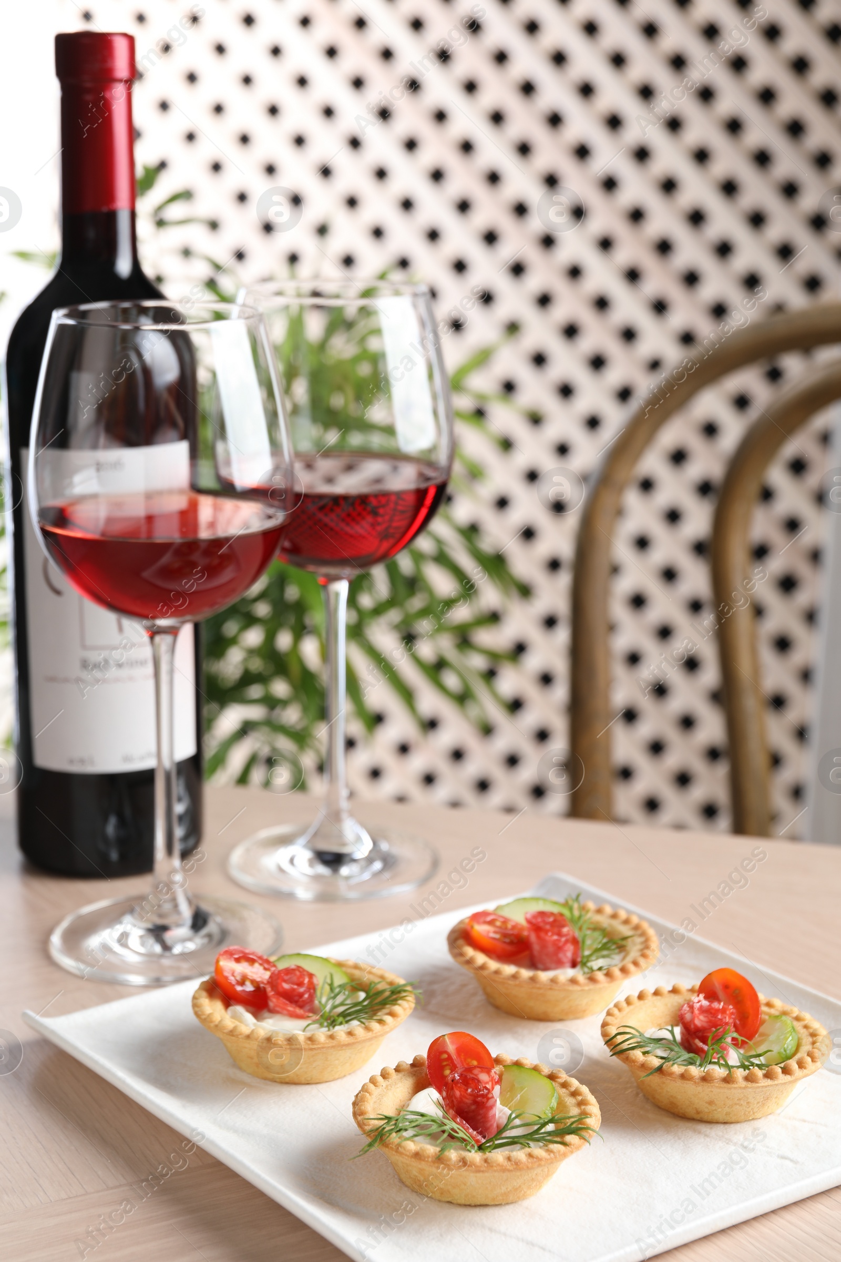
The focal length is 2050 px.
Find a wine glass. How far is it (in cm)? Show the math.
Location: (159, 552)
Endpoints: (159, 299), (159, 981)
Apparent span = 981 - 299 = 682 px
Physical span ≈ 23.3 cm
Distance from the camera = focal length * physical span / apparent span = 2050 * 23.3 / 682 = 70.0 cm
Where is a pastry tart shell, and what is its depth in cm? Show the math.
Location: (469, 1165)
Endpoints: (356, 1122), (577, 1150)
Apparent span = sqrt((577 - 356)^2 + (1150 - 1122)^2) = 223 px
Physical span ≈ 6.0 cm
Distance from the camera = focal length * physical span / apparent span = 2050 * 6.0 / 223 = 55.2 cm
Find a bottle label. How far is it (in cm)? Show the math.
Location: (99, 648)
Endpoints: (99, 774), (101, 453)
Apparent span = sqrt((101 - 99)^2 + (774 - 453)^2) = 321 px
Physical span ≈ 12.3 cm
Distance from the camera = focal length * physical span / apparent span = 2050 * 12.3 / 321 = 78.6 cm
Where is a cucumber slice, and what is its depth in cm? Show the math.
Location: (314, 967)
Endpoints: (275, 957), (349, 978)
Apparent span = sqrt((349 - 275)^2 + (978 - 957)^2) = 77 px
Physical span ≈ 2.5 cm
Distance from the camera = focal length * physical span / apparent span = 2050 * 2.5 / 77 = 66.6 cm
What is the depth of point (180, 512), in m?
0.70
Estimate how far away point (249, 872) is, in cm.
82.6
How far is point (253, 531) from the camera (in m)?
0.71
